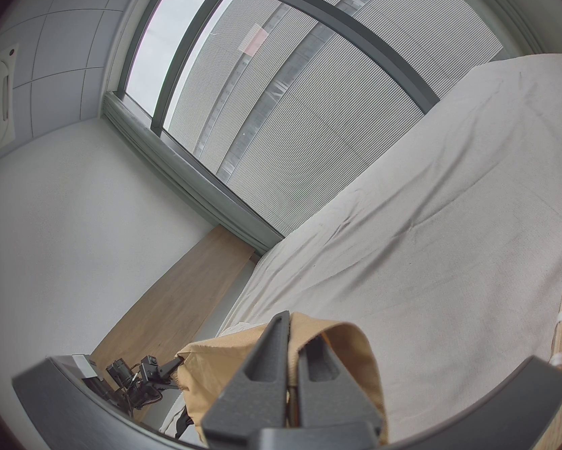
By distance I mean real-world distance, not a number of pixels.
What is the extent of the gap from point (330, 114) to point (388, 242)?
899 mm

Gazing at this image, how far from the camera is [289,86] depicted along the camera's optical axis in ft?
2.96

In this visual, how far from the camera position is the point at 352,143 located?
37.10 inches

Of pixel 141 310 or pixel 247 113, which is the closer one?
pixel 141 310

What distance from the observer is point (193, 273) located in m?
1.10

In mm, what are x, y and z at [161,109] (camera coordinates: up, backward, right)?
(1039, -1232, -1105)

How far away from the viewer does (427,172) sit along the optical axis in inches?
14.17

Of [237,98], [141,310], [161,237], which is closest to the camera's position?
[141,310]

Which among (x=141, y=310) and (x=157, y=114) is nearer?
(x=141, y=310)

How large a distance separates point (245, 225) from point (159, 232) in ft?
2.21

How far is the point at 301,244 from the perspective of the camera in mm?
875

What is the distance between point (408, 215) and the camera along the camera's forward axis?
1.088ft

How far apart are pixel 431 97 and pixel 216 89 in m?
1.37

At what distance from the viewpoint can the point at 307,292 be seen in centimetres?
48.3

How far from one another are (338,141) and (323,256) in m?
0.76

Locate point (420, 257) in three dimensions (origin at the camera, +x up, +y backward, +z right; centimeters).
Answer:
(-5.6, -24.1, 23.4)

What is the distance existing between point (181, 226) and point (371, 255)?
1387mm

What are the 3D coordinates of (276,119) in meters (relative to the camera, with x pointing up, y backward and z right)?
(0.679, -1.031, -0.034)

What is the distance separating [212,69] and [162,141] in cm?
71.3

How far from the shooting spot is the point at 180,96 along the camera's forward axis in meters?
1.16

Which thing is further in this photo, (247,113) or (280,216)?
(280,216)

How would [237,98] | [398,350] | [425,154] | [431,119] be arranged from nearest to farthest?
1. [398,350]
2. [425,154]
3. [431,119]
4. [237,98]

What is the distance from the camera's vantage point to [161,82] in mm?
1128
